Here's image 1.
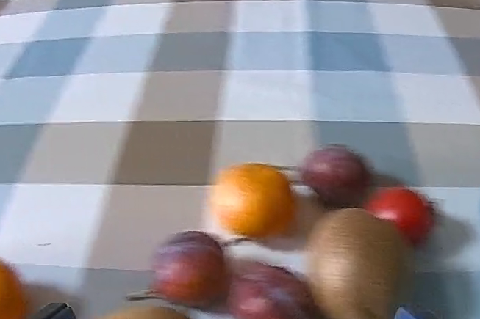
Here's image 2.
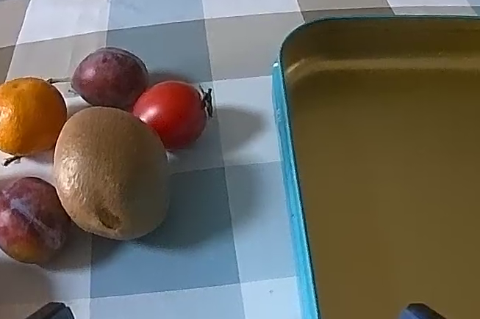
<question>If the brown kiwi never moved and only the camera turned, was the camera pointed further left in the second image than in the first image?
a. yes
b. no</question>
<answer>b.</answer>
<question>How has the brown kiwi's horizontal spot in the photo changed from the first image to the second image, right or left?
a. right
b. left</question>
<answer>b.</answer>
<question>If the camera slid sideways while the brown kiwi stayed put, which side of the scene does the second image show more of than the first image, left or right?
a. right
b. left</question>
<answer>a.</answer>
